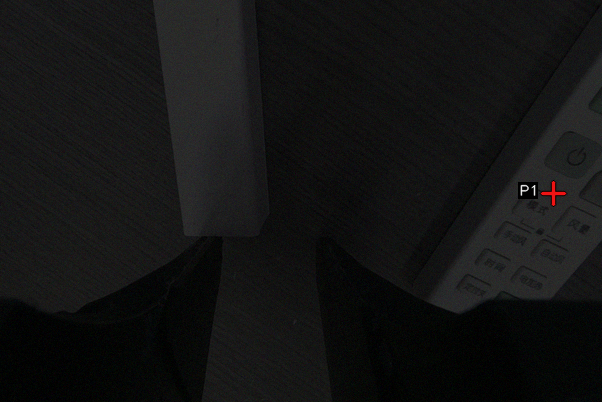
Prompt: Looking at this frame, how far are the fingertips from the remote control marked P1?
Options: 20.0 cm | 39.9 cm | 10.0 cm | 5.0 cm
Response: 10.0 cm

